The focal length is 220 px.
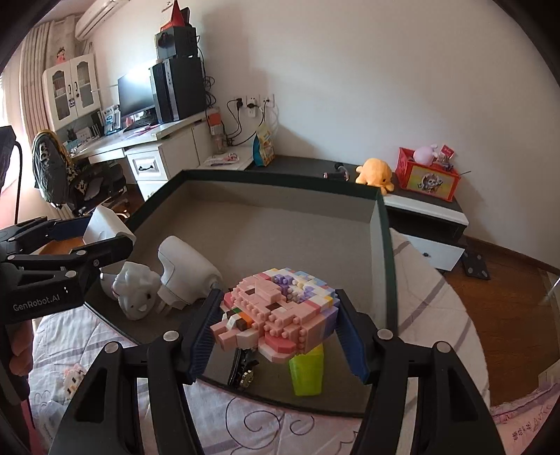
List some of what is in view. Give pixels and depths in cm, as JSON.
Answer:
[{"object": "pink brick model", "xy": [277, 312], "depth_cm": 8.4}]

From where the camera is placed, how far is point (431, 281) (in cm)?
19.0

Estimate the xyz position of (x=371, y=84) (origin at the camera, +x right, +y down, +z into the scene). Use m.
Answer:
(0.488, -0.798, 0.813)

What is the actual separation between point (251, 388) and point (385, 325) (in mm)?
108

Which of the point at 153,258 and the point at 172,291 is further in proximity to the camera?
the point at 153,258

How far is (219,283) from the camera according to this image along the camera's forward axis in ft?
0.60

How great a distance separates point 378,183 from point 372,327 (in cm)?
96.5

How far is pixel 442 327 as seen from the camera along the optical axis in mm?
150

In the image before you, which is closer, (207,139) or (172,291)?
(172,291)

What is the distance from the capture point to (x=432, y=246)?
0.86 metres

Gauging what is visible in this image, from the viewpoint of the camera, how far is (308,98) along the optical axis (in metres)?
0.98

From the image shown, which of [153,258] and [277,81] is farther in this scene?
[277,81]

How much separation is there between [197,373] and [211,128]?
1.32 m

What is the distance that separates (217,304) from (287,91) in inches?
48.26

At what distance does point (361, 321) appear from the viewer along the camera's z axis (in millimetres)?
82

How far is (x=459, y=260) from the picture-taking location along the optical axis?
3.444 ft

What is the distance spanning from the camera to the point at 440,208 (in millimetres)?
813

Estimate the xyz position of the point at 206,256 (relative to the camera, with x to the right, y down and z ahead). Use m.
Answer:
(-0.079, 0.019, 0.236)
